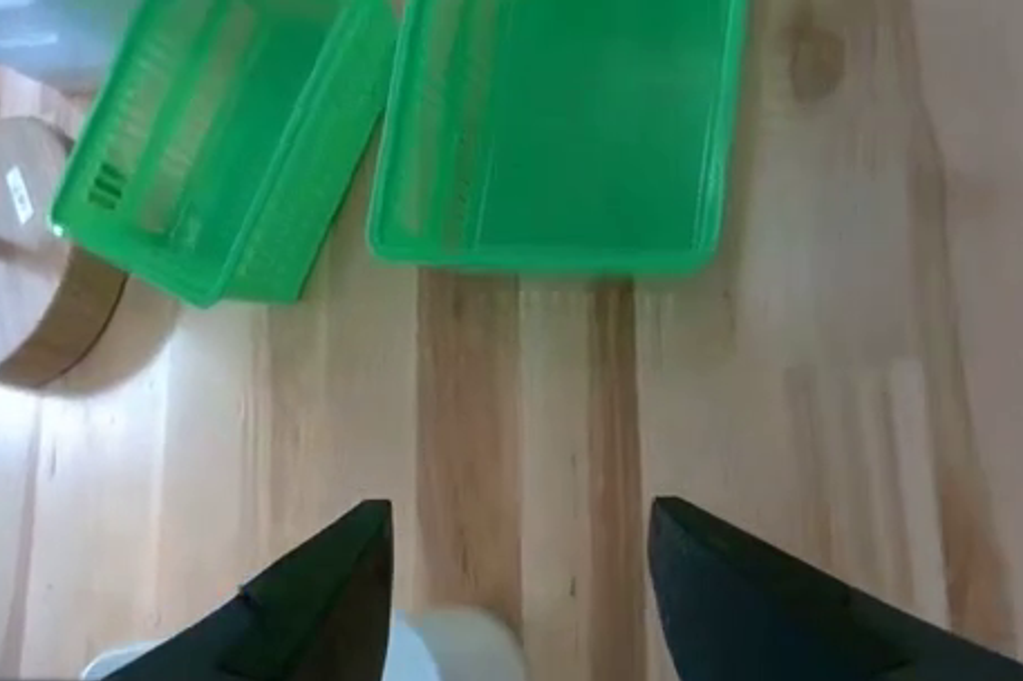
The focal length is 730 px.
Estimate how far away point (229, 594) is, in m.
0.32
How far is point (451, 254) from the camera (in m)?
0.23
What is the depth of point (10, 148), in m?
0.38
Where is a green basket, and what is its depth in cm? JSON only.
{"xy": [218, 155], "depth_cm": 35.8}
